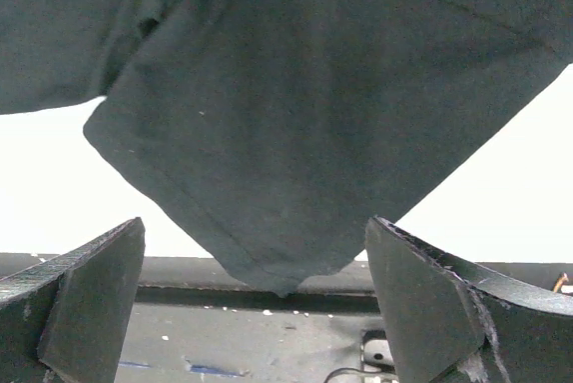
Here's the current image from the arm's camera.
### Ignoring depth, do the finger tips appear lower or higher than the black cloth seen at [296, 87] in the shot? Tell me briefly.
In the shot, the finger tips appear lower than the black cloth seen at [296, 87].

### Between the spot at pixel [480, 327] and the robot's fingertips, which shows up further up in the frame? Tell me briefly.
In the frame, the robot's fingertips appear further up.

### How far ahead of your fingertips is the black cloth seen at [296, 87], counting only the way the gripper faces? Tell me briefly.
10.0 centimeters along the approach axis.

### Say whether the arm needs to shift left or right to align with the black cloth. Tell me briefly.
Confirmed: right.

